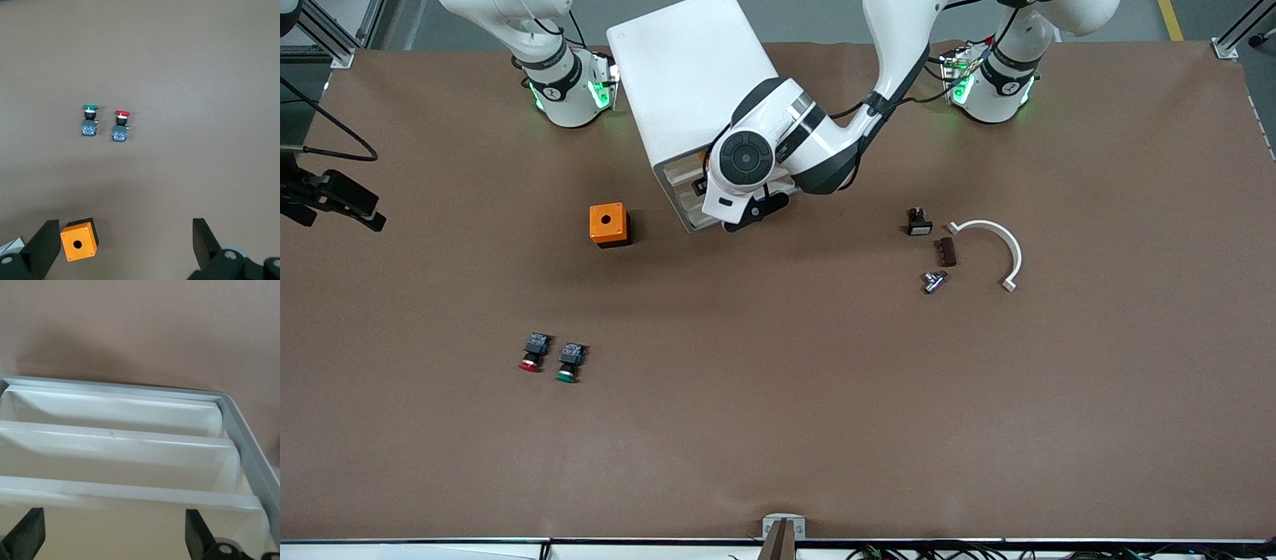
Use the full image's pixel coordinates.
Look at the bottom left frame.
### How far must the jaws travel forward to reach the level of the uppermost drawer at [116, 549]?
Approx. 49 mm.

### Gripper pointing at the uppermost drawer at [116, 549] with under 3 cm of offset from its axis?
No

